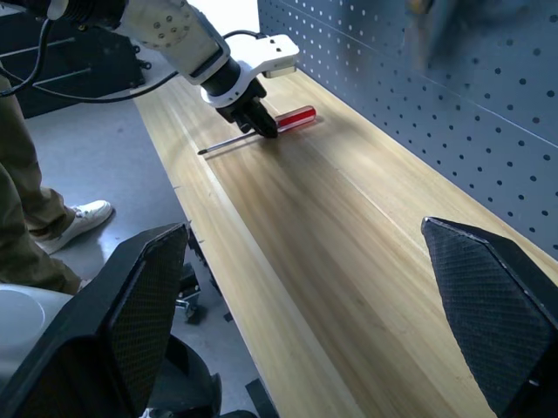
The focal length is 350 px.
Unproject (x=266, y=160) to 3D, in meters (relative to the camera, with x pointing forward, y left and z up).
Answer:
(0.447, 0.011, 0.061)

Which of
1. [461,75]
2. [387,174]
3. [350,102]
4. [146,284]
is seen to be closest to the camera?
[146,284]

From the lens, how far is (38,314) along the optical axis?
1.014 ft

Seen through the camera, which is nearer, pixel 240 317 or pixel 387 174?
pixel 240 317

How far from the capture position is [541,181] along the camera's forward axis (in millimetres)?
312

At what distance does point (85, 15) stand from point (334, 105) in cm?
35.4

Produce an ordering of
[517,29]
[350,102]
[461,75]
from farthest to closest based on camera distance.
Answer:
1. [350,102]
2. [461,75]
3. [517,29]

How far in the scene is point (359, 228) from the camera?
1.187 feet

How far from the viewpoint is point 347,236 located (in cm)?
35.7

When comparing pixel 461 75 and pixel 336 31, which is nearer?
pixel 461 75

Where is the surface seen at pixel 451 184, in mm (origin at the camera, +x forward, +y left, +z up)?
(400, -207, 27)

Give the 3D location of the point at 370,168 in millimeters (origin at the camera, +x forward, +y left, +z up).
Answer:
(421, -117, 48)

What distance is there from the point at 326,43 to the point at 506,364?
0.530 meters

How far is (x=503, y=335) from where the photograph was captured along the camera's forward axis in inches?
2.68

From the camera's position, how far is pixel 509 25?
0.279 meters

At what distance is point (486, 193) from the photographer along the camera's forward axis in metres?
0.369

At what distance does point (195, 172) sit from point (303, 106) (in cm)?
20.5

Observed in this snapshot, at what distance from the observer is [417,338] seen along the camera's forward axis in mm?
283

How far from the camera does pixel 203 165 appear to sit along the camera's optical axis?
1.471 ft

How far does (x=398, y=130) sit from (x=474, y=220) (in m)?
0.160

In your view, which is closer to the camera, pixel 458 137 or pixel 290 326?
pixel 290 326

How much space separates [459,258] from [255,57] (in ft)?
1.192
